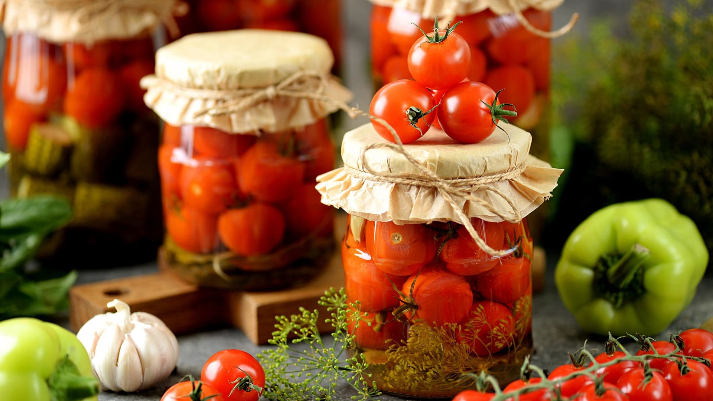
The estimate for the length of the glass jar of pickled tomatoes at pixel [439, 257] is 130 mm.
Comparing the brown paper jar cover at pixel [445, 166] and the glass jar at pixel [244, 155], the one that measures more along its longest axis is the glass jar.
The true width of the glass jar of pickled tomatoes at pixel [439, 257] is 92 mm.
The distance separating the green bell pepper at pixel [632, 267] and the glass jar at pixel [244, 155] is roughly 228 mm.
The glass jar at pixel [244, 155] appears at a camera distance of 660 mm.
In reality, the glass jar at pixel [244, 155] is 99 mm wide.
